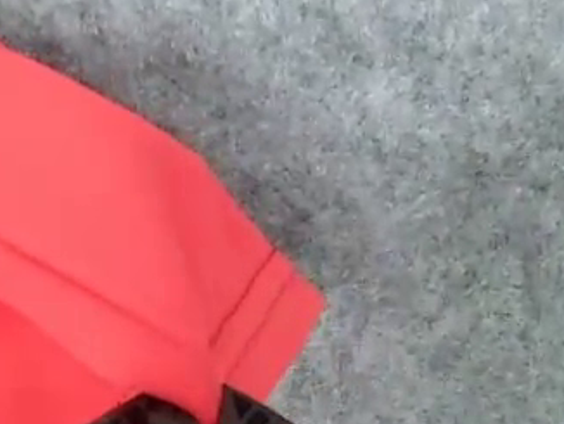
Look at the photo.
Is the distance from the camera to the spot at (120,227) smaller than the distance from the camera to the spot at (243,83)? Answer yes or no.
yes
Which of these two is further from the camera: the spot at (61,367), the spot at (80,210)?
The spot at (61,367) is the more distant one.
Next: depth of the spot at (265,360) minus depth of the spot at (127,379).
It's 2.3 centimetres farther away.
